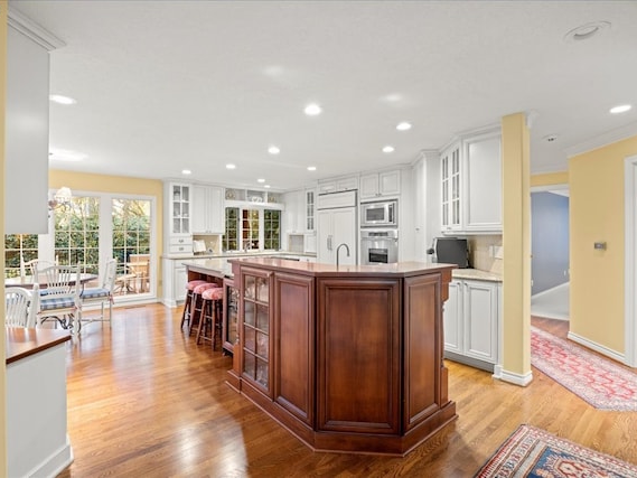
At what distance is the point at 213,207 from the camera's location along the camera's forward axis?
277 inches

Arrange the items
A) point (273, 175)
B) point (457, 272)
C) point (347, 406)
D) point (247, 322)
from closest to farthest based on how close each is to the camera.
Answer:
point (347, 406)
point (247, 322)
point (457, 272)
point (273, 175)

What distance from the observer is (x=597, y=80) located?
246 cm

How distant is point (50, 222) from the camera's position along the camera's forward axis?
5.35 meters

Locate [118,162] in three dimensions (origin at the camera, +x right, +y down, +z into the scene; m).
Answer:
(-3.00, -1.14, 4.98)

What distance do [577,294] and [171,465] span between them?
4863mm

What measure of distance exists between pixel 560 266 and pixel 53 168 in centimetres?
1019

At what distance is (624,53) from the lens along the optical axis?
6.93 ft

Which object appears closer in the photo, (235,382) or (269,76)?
(269,76)

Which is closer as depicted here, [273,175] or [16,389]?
[16,389]

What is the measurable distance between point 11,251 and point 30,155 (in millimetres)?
4622

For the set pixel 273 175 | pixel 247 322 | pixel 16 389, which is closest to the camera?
pixel 16 389

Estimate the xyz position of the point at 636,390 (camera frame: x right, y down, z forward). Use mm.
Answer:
(2754, 1312, 3050)

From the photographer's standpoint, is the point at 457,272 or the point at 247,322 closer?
the point at 247,322

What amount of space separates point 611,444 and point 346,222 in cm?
458

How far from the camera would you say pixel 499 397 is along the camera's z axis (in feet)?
9.38

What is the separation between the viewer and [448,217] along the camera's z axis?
4077 mm

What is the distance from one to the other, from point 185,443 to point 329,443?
3.01 ft

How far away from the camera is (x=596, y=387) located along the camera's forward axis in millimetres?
3074

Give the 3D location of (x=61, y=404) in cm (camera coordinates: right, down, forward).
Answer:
(-146, 94, 188)

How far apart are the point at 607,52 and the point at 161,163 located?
5.10 m

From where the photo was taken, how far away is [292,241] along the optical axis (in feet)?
27.6

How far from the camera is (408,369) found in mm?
2119
